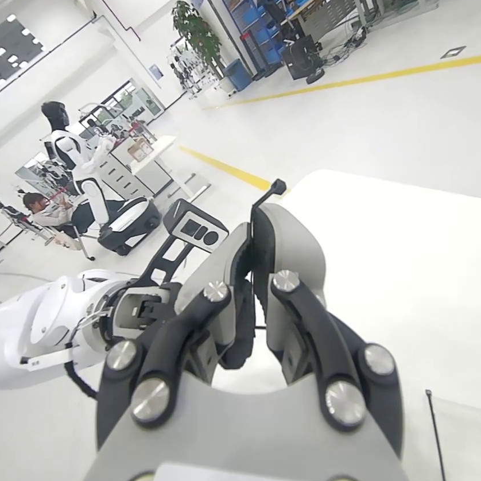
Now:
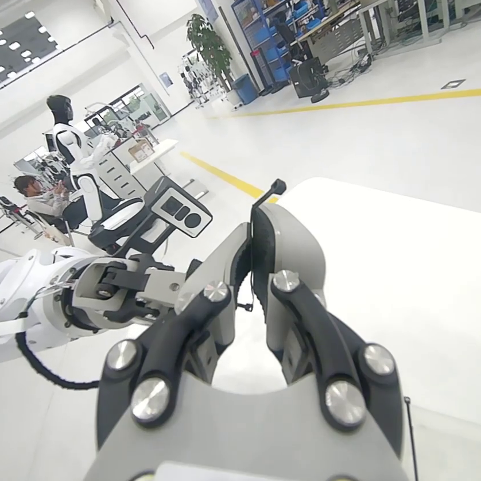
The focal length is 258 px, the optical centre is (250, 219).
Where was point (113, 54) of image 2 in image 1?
[100, 50]
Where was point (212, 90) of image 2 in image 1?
[203, 79]
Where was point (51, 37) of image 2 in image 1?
[35, 39]
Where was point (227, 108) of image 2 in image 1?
[221, 96]
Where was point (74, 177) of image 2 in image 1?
[77, 182]
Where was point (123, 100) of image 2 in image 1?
[115, 97]
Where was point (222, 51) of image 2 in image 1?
[211, 37]
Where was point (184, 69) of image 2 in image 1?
[173, 59]
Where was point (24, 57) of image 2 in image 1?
[12, 62]
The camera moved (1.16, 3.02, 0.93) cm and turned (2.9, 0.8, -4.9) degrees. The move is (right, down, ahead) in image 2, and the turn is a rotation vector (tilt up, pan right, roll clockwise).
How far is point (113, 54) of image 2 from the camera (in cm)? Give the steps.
In image 1: (100, 50)
Lens distortion: small
With the camera's turn undone = (100, 50) rotated by (-2.9, -0.8, 4.9) degrees = (114, 55)
Disparity in x = 114 − 113 = 1 px, too small to triangulate
Depth ≈ 560.8 cm
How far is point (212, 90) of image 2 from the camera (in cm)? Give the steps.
In image 1: (203, 79)
Lens distortion: small
With the camera's turn undone = (203, 79) rotated by (-2.9, -0.8, 4.9) degrees = (212, 92)
Disparity in y = 92 − 90 = 2 px, too small to triangulate
Depth ≈ 583.1 cm
